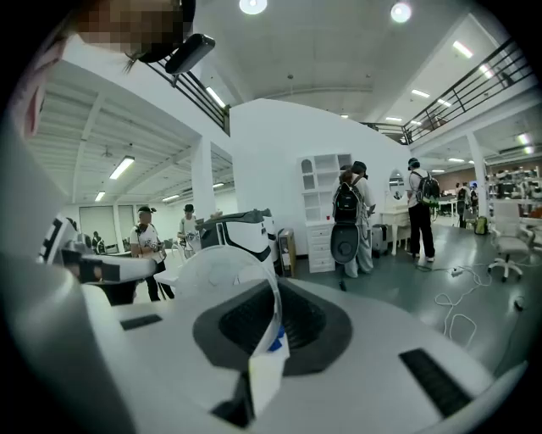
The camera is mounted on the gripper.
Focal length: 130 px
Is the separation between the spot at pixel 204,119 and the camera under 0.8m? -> no
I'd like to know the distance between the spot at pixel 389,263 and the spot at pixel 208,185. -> 3.00m
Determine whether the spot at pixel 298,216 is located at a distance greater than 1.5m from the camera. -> yes
